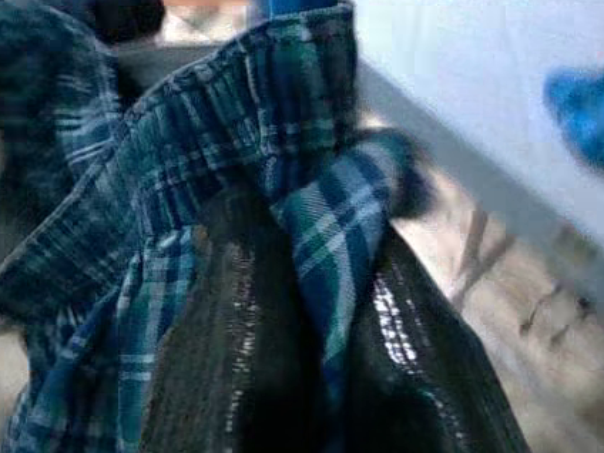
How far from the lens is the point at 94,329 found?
0.383 feet

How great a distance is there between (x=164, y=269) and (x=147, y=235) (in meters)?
0.01

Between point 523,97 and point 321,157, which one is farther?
point 523,97

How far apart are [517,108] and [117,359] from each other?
0.50 metres

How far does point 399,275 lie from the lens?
66mm

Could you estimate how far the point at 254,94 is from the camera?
0.09m

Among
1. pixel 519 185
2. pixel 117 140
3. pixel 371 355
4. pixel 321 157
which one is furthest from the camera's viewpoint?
pixel 519 185

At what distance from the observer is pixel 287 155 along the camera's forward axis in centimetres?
9.3

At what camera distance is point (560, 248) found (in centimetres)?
43.2

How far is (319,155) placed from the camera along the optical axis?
93mm

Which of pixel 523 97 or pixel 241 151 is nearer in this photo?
pixel 241 151

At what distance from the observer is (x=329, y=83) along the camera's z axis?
0.09m

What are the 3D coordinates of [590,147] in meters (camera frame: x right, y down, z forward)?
(0.231, -0.064, 0.483)

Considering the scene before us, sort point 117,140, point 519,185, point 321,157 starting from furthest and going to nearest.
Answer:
point 519,185 > point 117,140 > point 321,157

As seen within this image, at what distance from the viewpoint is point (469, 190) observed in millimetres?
474

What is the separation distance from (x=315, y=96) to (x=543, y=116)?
1.641 ft

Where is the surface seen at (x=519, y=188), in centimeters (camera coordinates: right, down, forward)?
(16.1, -2.9, 44.4)

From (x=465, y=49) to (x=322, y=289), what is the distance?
0.60 metres

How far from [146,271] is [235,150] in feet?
0.11

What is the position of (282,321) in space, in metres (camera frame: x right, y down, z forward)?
(-0.002, 0.010, 0.061)

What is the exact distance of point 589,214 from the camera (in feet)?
1.42

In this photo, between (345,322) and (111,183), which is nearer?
(345,322)

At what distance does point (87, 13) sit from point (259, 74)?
73.3 cm
